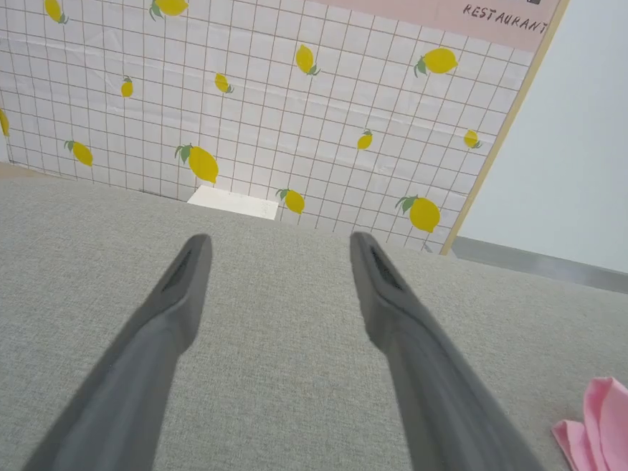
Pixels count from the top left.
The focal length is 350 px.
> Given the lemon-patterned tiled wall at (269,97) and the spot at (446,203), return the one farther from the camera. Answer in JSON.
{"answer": "spot at (446,203)"}
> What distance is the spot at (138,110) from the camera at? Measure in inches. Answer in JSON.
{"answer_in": 30.0}
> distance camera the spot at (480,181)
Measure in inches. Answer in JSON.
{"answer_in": 33.0}
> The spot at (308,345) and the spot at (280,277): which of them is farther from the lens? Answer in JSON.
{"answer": "spot at (280,277)"}
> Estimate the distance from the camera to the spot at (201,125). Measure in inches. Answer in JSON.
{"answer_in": 30.7}
